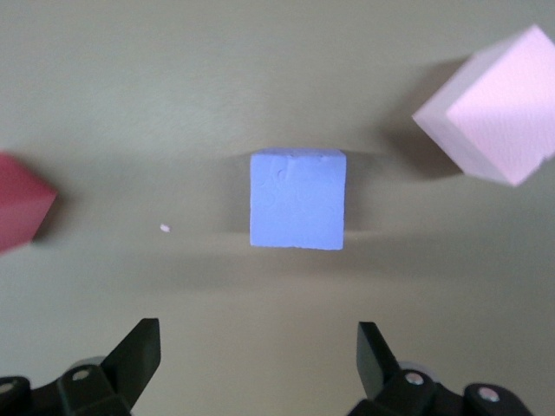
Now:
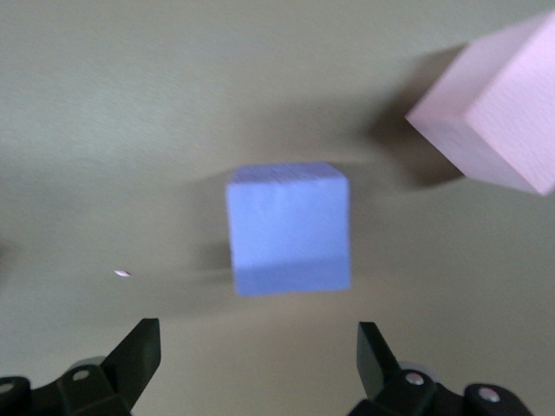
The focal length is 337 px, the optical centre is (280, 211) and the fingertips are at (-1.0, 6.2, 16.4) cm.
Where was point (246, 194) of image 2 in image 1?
[265, 163]
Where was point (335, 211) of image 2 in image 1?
[334, 182]
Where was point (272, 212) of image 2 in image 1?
[284, 179]
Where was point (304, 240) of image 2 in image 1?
[307, 204]
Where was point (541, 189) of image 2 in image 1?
[513, 180]
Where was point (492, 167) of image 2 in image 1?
[477, 161]
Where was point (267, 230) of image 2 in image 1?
[278, 193]
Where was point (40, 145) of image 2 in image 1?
[115, 119]
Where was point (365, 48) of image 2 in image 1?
[380, 56]
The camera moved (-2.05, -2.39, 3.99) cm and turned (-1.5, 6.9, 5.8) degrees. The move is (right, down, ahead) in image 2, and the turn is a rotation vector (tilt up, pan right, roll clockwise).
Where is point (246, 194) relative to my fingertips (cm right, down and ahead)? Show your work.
Match in image 1: (265, 163)
Lens distortion: small
Without the rotation = (265, 163) rotated by (1.5, -6.9, -5.8) degrees = (218, 157)
Disparity in y = 157 - 194 = -37 px
Pixels from centre = 157 - 211 = -54 px
Depth = (focal length * move down - pixels from centre * move ahead) / disparity = (337 * (-2.39) - (-54) * 3.99) / (-37) = (-805.43 - (-215.46)) / (-37) = -589.97 / (-37) = 15.9 cm
Right of the camera = (x - centre x) * depth / focal length = (246 - 280) * 15.9 / 337 = -1.6 cm
Down from the camera = (y - centre y) * depth / focal length = (194 - 211) * 15.9 / 337 = -0.8 cm
From the fingertips = (right, down, depth) - fingertips = (-1.6, -0.8, 15.9) - (-1.0, 6.2, 16.4) = (-0.6, -7.0, -0.5) cm
Would the fingertips close on that exact spot? no
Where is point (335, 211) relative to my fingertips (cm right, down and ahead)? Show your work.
Match in image 1: (334, 182)
Lens distortion: small
Without the rotation = (334, 182) rotated by (1.5, -6.9, -5.8) degrees = (290, 170)
Disparity in x = 290 - 335 = -45 px
Pixels from centre = 290 - 280 = 10 px
Depth = (focal length * move right - pixels from centre * move ahead) / disparity = (337 * (-2.05) - 10 * 3.99) / (-45) = (-690.85 - 39.9) / (-45) = -730.75 / (-45) = 16.2 cm
Right of the camera = (x - centre x) * depth / focal length = (335 - 280) * 16.2 / 337 = 2.6 cm
Down from the camera = (y - centre y) * depth / focal length = (211 - 211) * 16.2 / 337 = 0.0 cm
From the fingertips = (right, down, depth) - fingertips = (2.6, 0.0, 16.2) - (-1.0, 6.2, 16.4) = (3.6, -6.2, -0.2) cm
Would the fingertips close on that exact spot? no
